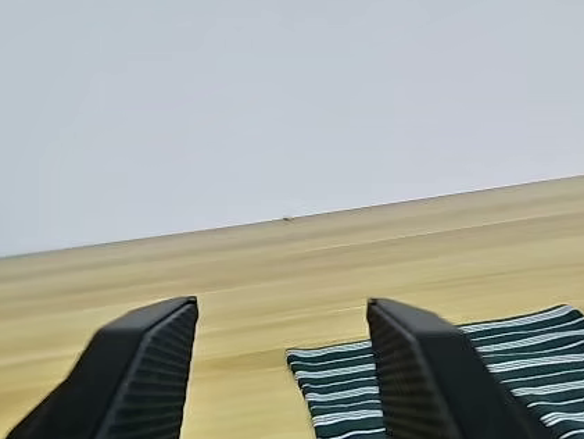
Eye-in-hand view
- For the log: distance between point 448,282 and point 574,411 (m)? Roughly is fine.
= 0.23
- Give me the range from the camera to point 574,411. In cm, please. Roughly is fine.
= 29
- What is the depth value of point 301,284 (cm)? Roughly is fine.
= 55
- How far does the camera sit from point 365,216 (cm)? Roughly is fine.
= 82
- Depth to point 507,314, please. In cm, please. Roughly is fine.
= 44
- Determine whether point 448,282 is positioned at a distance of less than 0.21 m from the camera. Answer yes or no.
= no
